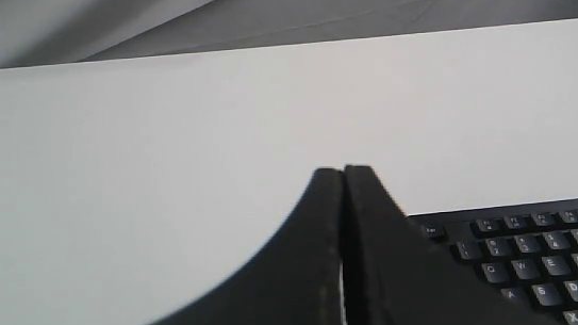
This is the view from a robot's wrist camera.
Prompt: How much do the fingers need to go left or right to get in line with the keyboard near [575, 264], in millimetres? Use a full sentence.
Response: I need to move sideways to line up with the keyboard near [575, 264], and the move is 141 millimetres to the right.

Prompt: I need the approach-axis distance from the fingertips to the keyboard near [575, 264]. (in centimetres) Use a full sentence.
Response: Along where the gripper points, the separation between its tips and the keyboard near [575, 264] is 16.1 centimetres.

